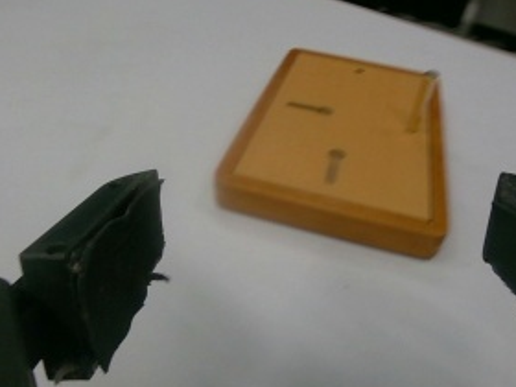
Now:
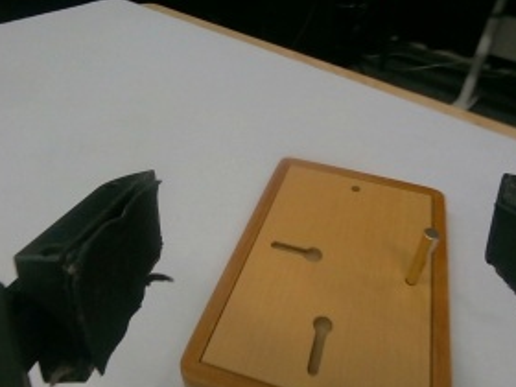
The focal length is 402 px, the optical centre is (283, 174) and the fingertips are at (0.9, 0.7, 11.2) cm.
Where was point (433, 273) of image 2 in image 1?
[431, 125]
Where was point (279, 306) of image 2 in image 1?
[297, 143]
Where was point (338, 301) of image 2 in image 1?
[347, 141]
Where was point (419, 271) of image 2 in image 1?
[416, 123]
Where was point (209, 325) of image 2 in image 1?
[237, 152]
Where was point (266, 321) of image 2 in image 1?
[286, 151]
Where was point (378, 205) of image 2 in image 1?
[380, 82]
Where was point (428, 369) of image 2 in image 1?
[427, 185]
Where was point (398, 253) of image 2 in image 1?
[399, 112]
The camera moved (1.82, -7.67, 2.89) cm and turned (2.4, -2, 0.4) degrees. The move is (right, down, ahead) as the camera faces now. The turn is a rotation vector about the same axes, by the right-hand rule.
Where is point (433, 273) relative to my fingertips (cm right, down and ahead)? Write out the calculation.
Same point in image 1: (431, 125)
Lens distortion: small
With the camera's turn undone = (431, 125) rotated by (-2.4, 2, -0.4) degrees = (446, 140)
Parallax in y = 140 - 273 = -133 px
Pixels from centre = 140 - 174 = -34 px
Depth = (focal length * move down - pixels from centre * move ahead) / parallax = (402 * (-7.67) - (-34) * 2.89) / (-133) = (-3083.34 - (-98.26)) / (-133) = -2985.08 / (-133) = 22.4 cm
Right of the camera: about 8.5 cm
Down from the camera: about 5.6 cm
From the fingertips = (right, down, depth) - fingertips = (8.5, 5.6, 22.4) - (0.9, 0.7, 11.2) = (7.6, 4.9, 11.2) cm
If I closed now, would that point be between the fingertips? no
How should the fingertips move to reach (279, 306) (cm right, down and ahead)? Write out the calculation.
Same point in image 1: (297, 143)
Lens distortion: small
With the camera's turn undone = (297, 143) rotated by (-2.4, 2, -0.4) degrees = (311, 160)
Parallax in y = 160 - 306 = -146 px
Pixels from centre = 160 - 174 = -14 px
Depth = (focal length * move down - pixels from centre * move ahead) / parallax = (402 * (-7.67) - (-14) * 2.89) / (-146) = (-3083.34 - (-40.46)) / (-146) = -3042.88 / (-146) = 20.8 cm
Right of the camera = (x - centre x) * depth / focal length = (279 - 283) * 20.8 / 402 = -0.2 cm
Down from the camera = (y - centre y) * depth / focal length = (306 - 174) * 20.8 / 402 = 6.8 cm
From the fingertips = (right, down, depth) - fingertips = (-0.2, 6.8, 20.8) - (0.9, 0.7, 11.2) = (-1.1, 6.1, 9.6) cm
If I closed now, would that point be between the fingertips? no
